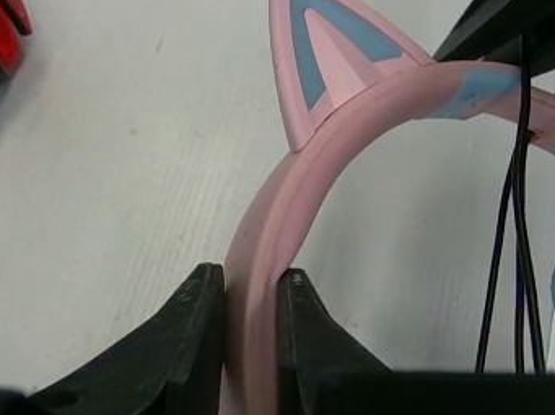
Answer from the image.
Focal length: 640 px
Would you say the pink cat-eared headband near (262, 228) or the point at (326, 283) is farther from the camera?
point at (326, 283)

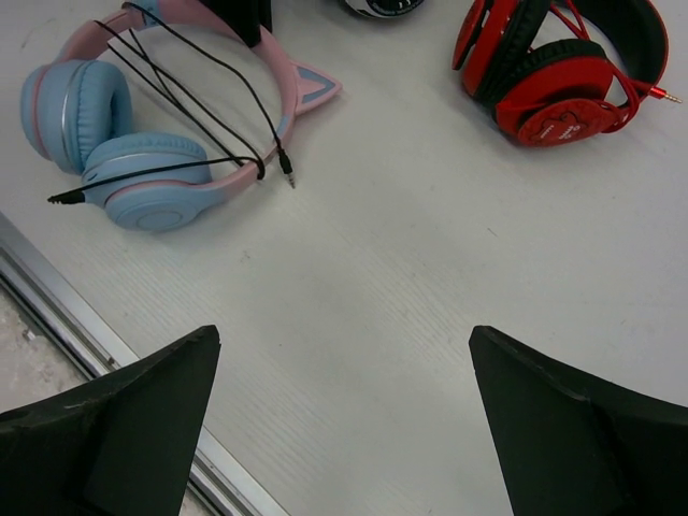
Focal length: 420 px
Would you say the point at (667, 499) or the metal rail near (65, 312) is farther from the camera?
metal rail near (65, 312)

